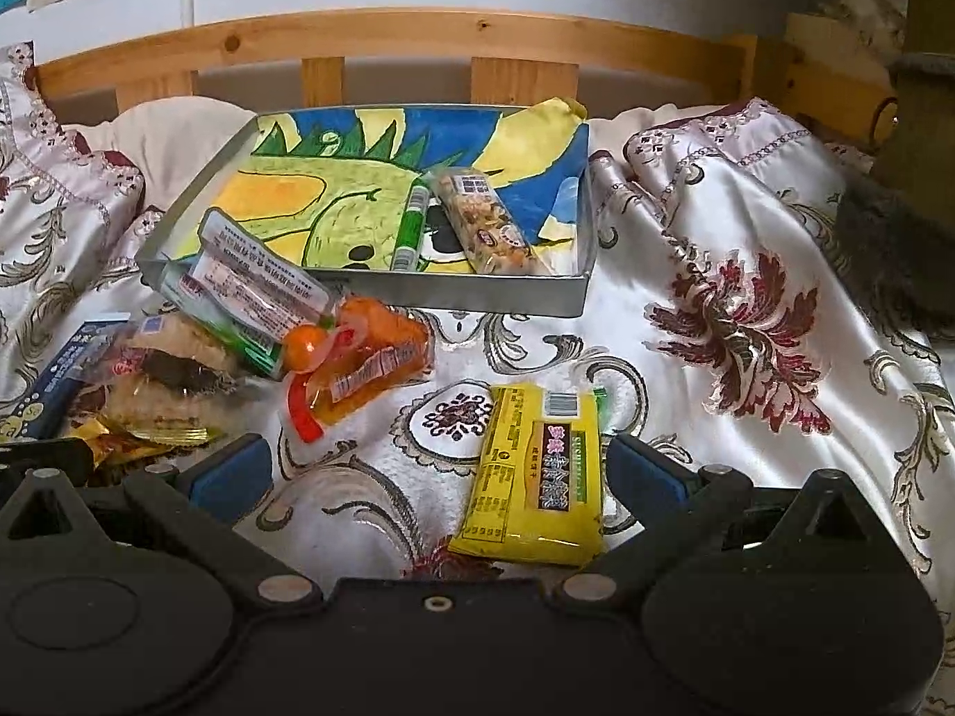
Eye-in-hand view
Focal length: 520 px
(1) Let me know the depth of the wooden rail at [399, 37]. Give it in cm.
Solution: About 49.5 cm.
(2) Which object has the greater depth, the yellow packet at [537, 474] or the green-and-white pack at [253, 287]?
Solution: The green-and-white pack.
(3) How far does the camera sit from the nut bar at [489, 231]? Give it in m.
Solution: About 0.342 m.
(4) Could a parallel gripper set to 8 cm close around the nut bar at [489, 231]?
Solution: Yes.
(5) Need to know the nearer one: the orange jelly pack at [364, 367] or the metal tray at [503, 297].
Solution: The orange jelly pack.
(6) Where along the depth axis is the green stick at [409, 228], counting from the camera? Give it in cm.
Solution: About 38.0 cm.
